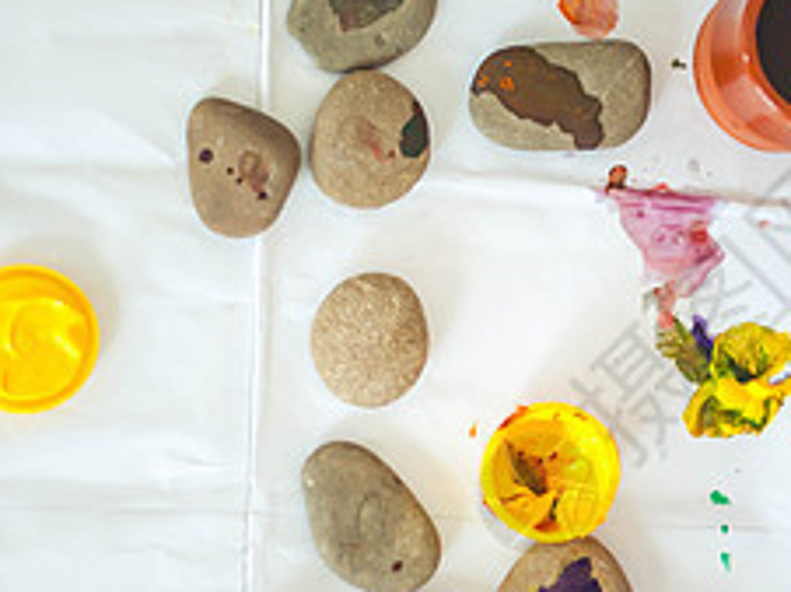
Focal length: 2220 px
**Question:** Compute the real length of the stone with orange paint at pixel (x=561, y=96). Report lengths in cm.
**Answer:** ~6.7 centimeters

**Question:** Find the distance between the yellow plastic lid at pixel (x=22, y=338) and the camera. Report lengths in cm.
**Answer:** ~79.8 centimeters

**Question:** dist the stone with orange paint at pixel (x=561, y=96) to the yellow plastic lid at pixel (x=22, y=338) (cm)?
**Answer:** ~21.5 centimeters

